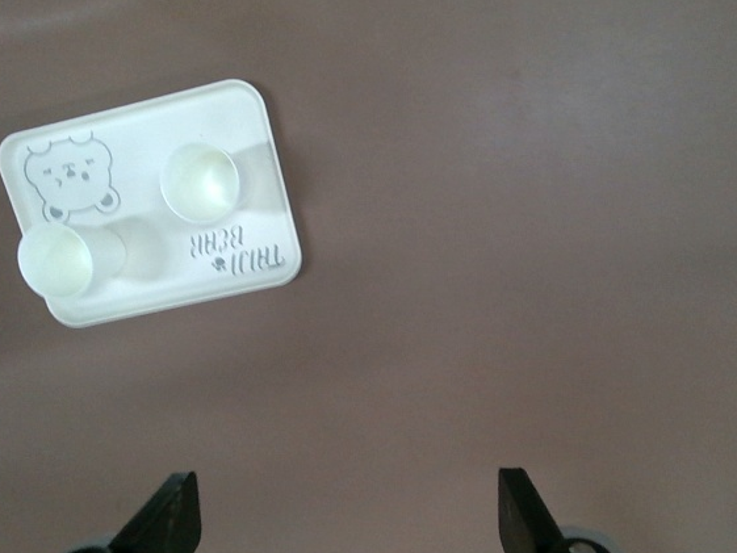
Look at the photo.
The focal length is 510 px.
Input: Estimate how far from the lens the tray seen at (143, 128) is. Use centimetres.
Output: 56.3 centimetres
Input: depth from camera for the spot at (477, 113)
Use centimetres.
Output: 53.1 centimetres
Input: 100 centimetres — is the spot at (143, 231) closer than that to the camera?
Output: yes
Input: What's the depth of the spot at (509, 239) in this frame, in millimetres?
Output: 551 millimetres
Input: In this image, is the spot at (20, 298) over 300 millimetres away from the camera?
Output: yes
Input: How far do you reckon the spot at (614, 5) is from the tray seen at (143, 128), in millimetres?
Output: 503 millimetres
